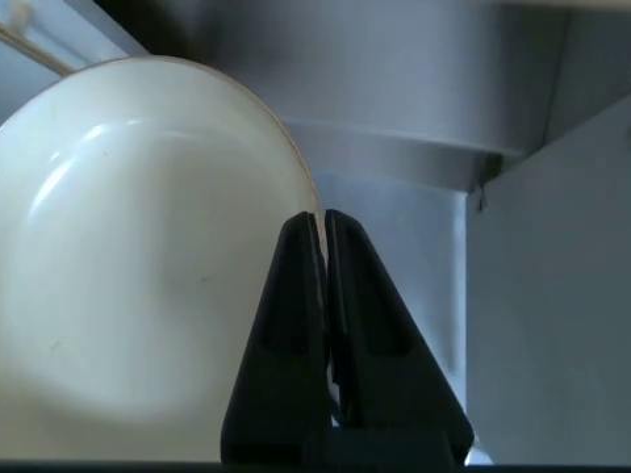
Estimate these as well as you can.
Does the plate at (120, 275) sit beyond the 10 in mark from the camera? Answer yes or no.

No.

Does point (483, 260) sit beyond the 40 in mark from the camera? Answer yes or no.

No.

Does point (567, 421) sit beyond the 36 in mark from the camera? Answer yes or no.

No.

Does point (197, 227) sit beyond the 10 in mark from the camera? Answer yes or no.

No.

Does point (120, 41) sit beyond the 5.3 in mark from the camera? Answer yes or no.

Yes.

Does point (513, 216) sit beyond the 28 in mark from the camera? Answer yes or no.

No.

